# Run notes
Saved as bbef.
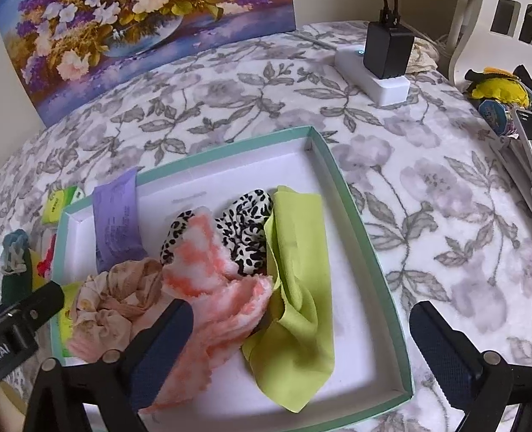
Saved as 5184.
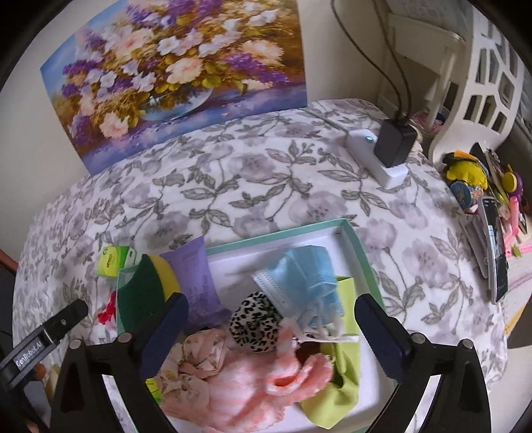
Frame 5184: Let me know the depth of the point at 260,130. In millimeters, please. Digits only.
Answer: 363
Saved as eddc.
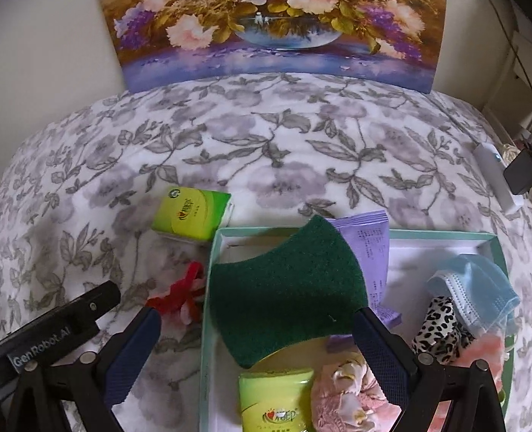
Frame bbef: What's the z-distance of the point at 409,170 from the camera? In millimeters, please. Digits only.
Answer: 224
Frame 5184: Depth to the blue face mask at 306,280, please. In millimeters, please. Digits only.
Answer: 154
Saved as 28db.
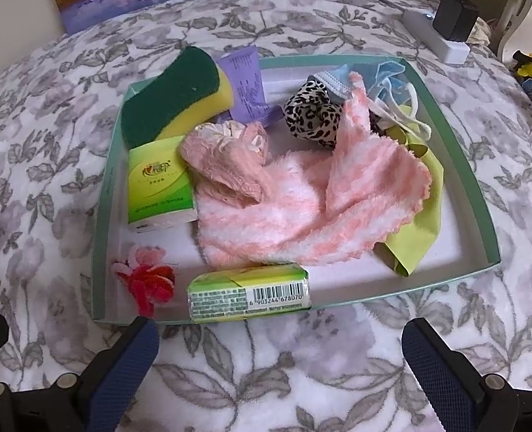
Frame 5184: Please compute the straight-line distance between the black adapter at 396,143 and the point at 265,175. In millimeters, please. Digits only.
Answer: 198
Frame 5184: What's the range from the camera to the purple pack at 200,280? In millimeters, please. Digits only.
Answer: 194
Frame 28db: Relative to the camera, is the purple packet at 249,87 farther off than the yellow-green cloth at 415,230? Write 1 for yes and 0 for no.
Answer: 1
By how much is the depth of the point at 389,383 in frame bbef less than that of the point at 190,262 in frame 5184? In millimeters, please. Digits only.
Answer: 62
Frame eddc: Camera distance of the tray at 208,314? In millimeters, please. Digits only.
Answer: 149
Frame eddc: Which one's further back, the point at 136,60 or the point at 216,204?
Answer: point at 136,60
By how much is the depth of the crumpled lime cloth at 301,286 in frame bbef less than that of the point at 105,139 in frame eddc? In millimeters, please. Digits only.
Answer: 155
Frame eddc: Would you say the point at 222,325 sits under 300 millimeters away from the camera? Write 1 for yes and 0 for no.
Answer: 1
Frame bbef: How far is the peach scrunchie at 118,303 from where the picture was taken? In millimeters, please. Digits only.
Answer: 161
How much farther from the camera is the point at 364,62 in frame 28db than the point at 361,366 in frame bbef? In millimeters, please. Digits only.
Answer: 114
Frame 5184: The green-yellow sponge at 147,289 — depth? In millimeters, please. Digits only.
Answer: 169
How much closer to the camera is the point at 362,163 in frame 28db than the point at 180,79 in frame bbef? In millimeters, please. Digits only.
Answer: 191
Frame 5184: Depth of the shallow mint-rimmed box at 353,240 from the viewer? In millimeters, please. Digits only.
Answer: 214
